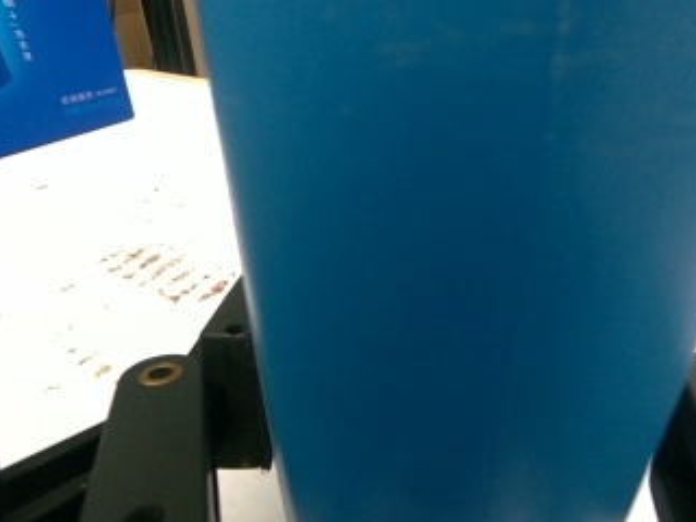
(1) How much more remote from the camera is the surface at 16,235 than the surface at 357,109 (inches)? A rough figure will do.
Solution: 9 inches
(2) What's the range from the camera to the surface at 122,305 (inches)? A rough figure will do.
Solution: 8 inches
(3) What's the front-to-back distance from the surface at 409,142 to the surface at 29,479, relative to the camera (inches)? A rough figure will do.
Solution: 1 inch
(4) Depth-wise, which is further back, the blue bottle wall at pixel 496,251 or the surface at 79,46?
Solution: the surface at 79,46
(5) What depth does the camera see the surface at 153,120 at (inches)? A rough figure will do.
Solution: 17 inches
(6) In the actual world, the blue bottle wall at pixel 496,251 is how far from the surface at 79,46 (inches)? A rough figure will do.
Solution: 17 inches
